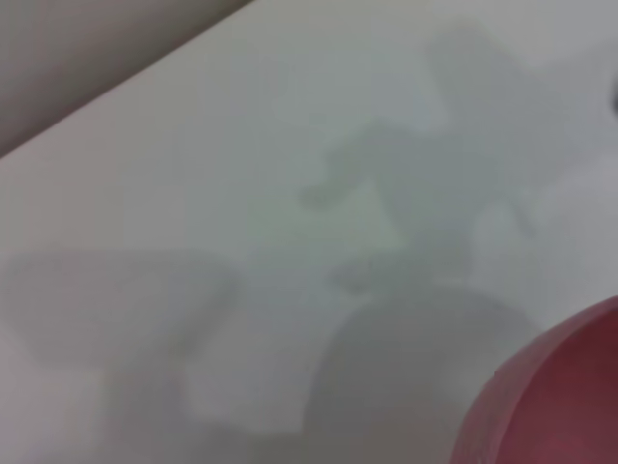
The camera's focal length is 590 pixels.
Query: Distance of point column 307, row 25 from the lens? (in centimeters) Roughly is fine. Say it as you would aloud.
Result: Thirty-six centimetres.
Query: How far is point column 268, row 59 from me, looking through this camera? (in centimeters) Roughly is fine. Say it as you would aloud.
Result: Thirty-four centimetres.
Query: From the viewpoint of this shot, is point column 229, row 214 under 20 centimetres away? Answer yes or no.
Result: No.
Query: how far point column 307, row 25 from point column 229, row 214
(in centimeters) Roughly is fine. Say it as you would aloud.
Result: Fourteen centimetres.
